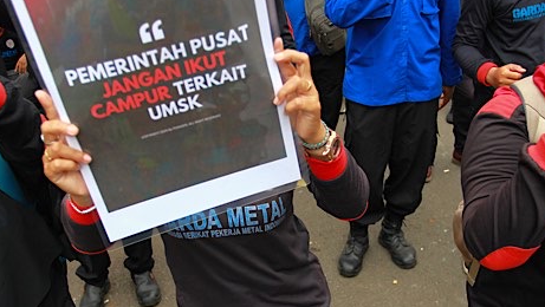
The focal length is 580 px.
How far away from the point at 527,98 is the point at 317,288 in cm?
89

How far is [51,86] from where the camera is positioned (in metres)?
1.13

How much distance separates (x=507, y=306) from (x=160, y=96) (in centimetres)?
116

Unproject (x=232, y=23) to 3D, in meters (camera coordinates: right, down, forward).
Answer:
(-0.08, -0.26, 1.14)

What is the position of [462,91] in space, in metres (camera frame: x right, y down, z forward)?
(1.41, -0.46, 4.24)

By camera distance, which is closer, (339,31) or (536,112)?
(536,112)

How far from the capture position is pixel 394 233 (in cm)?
357

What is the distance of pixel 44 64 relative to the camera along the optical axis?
1.10 metres

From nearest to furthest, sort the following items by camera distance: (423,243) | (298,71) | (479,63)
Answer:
(298,71), (479,63), (423,243)

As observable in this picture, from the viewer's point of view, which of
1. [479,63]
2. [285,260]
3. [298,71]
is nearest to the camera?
[298,71]

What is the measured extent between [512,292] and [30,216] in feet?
4.87

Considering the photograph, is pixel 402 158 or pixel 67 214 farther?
pixel 402 158

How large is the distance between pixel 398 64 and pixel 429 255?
51.2 inches

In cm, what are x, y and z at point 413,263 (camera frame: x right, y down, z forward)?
(84, 66, 349)

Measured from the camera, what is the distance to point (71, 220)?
5.06 feet

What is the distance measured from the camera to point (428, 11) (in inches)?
114

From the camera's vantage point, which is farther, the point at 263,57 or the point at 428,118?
the point at 428,118

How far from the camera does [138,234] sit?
4.29 ft

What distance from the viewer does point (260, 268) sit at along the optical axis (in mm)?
1791

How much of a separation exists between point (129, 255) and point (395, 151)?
5.40 feet

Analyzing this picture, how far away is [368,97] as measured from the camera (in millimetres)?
3072

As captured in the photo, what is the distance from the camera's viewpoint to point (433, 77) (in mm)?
3064

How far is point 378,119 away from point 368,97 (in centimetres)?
15
